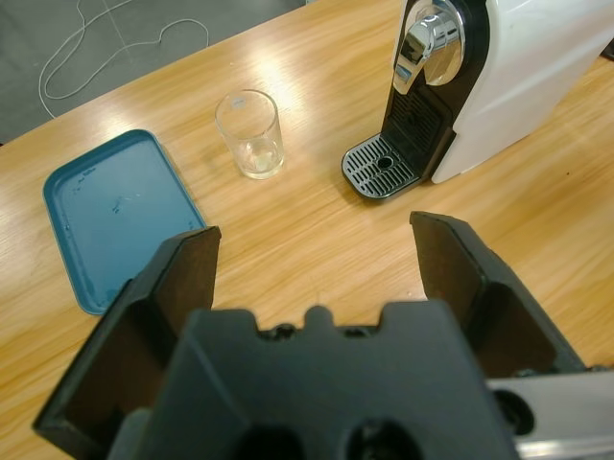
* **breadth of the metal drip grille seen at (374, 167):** 7.2 centimeters.
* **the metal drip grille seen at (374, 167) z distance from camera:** 35.9 centimeters.
